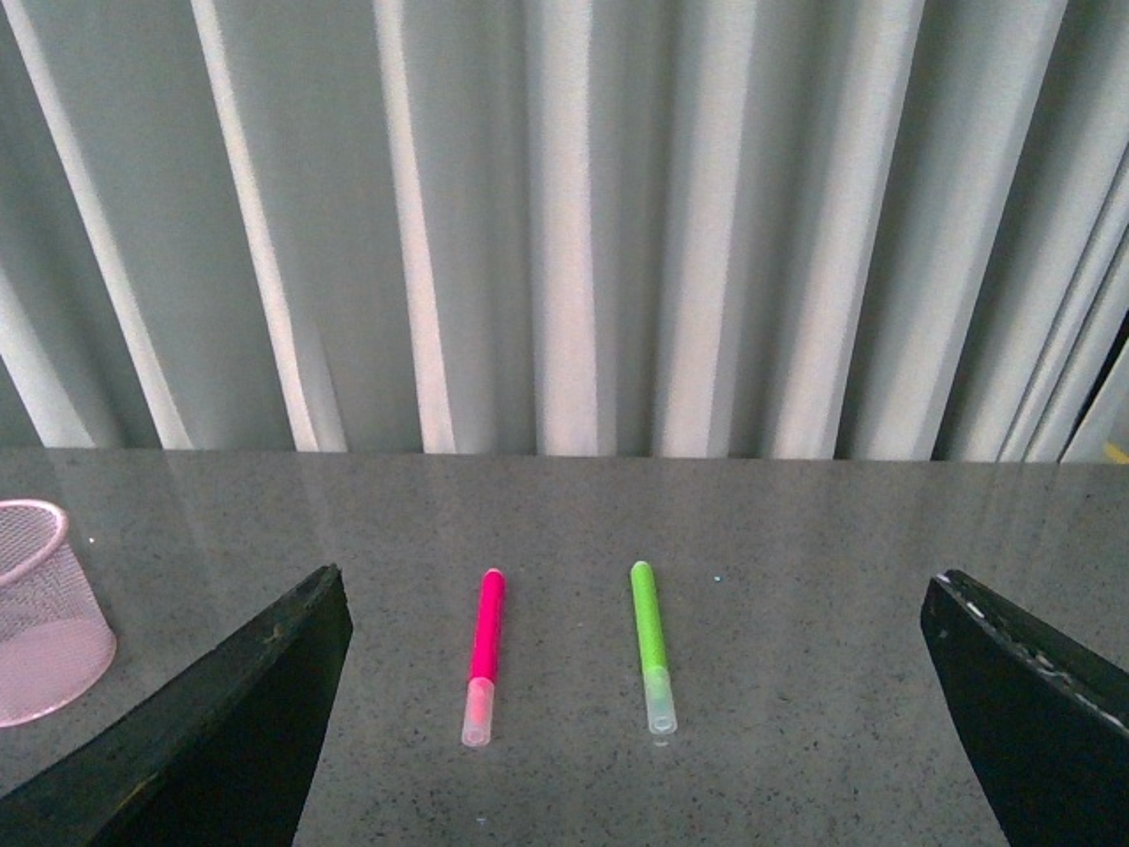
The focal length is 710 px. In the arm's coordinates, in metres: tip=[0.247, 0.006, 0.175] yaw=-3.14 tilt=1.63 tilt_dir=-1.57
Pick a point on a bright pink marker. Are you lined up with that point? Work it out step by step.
Bright pink marker: at (487, 636)
Spot straight below the gripper: below the image
Error right in the image: about -0.066 m
Error up in the image: about 0.260 m
Image right, in the arm's axes = (cos(yaw), sin(yaw)) = (cos(-3.14), sin(-3.14)) = (-1.000, -0.002)
Image up, in the arm's axes = (-sin(yaw), cos(yaw)) = (0.002, -1.000)
Move = error right * image right + error up * image up = -0.066 * (-1.000, -0.002) + 0.260 * (0.002, -1.000) = (0.067, -0.260) m
New position = tip + move = (0.247, 0.006) + (0.067, -0.260) = (0.314, -0.254) m
Length of the move = sqrt(0.067^2 + (-0.260)^2) = 0.268 m
Lined up (within 0.02 m)? 0.268 >= 0.02, so no
